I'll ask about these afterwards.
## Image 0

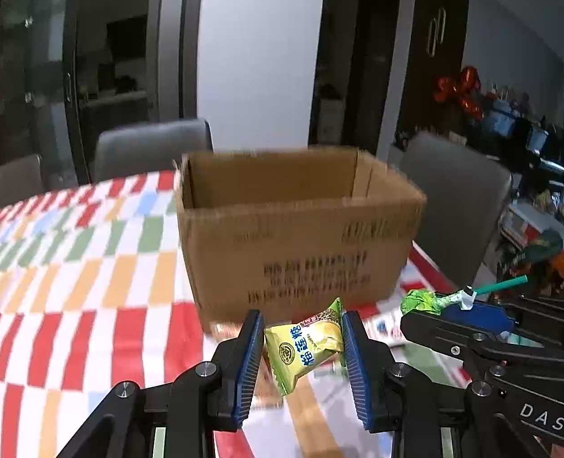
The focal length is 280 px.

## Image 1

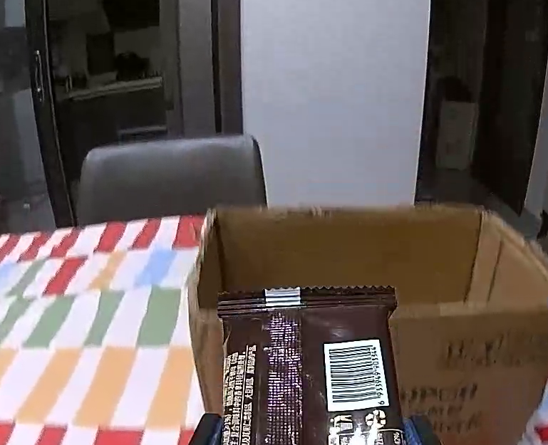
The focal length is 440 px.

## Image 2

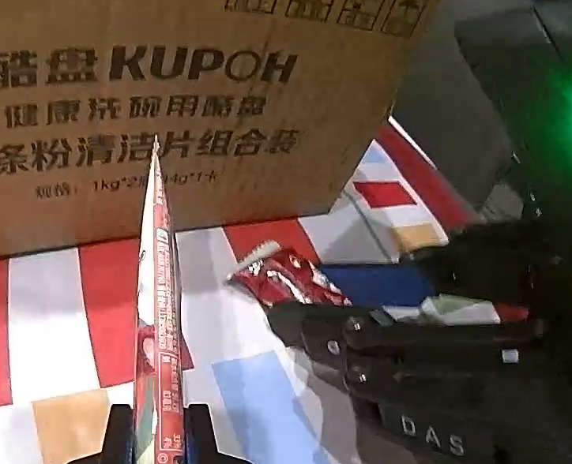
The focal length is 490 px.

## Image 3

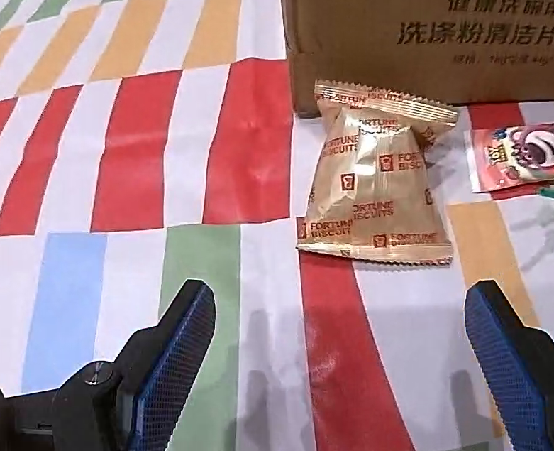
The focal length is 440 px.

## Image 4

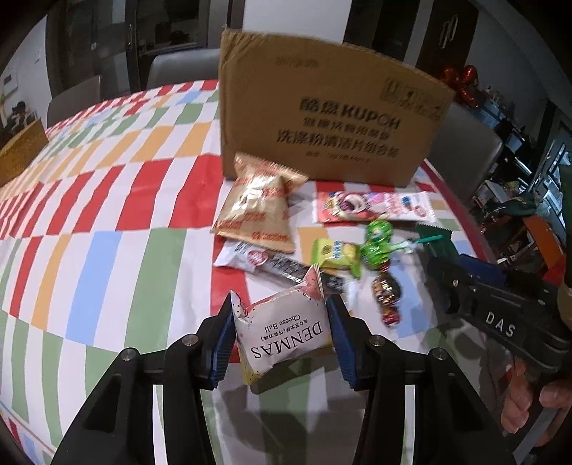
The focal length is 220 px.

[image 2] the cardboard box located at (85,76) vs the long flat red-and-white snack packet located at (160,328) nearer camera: long flat red-and-white snack packet
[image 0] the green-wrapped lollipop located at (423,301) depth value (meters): 0.141
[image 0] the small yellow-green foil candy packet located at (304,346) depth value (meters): 0.106
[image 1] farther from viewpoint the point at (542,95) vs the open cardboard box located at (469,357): point at (542,95)
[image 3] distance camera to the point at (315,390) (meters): 0.162
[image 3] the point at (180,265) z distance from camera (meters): 0.196
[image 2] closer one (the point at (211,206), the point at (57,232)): point at (57,232)
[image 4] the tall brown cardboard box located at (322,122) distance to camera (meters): 0.172
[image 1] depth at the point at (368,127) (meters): 1.422
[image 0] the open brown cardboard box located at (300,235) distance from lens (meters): 0.229
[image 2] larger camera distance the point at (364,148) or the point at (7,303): point at (364,148)
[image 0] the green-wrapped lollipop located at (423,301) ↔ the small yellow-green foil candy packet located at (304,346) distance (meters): 0.081
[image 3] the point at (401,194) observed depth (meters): 0.173
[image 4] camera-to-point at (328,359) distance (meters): 0.132
